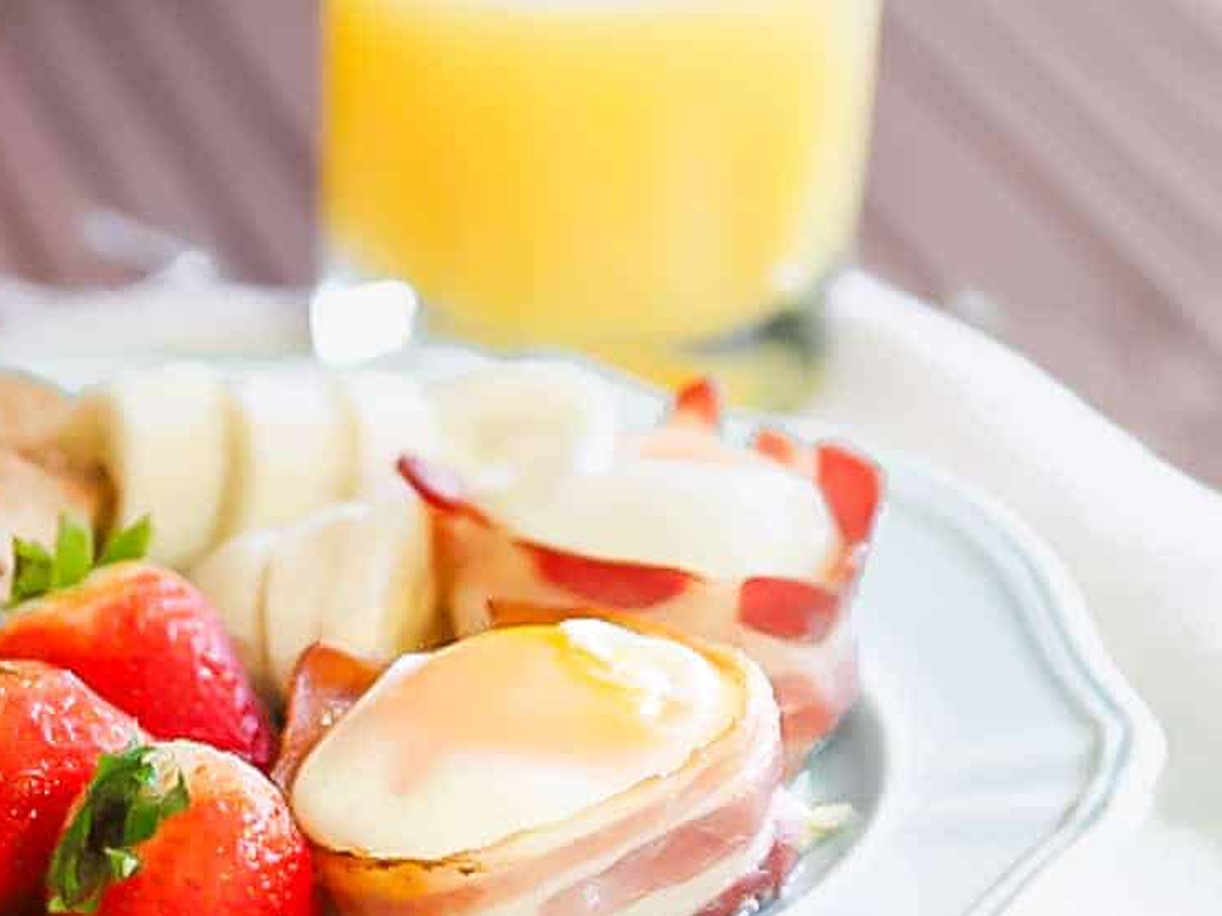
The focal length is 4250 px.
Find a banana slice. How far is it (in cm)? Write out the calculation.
Pixel: (167, 453)
Endpoints: (149, 369), (187, 562)
Size in the image = sqrt((187 - 149)^2 + (562 - 369)^2) = 197 px
Actual size: about 3.4 cm
Depth = focal length * actual size / size in the image = 4250 * 3.4 / 197 = 73.4 cm
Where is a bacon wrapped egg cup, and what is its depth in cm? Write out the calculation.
Pixel: (538, 804)
Endpoints: (300, 820), (784, 787)
Size in the image = sqrt((784 - 300)^2 + (820 - 787)^2) = 485 px
Actual size: about 7.0 cm
Depth = focal length * actual size / size in the image = 4250 * 7.0 / 485 = 61.3 cm
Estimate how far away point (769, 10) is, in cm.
82.5
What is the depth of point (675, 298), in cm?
85.3
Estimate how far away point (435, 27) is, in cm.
82.9
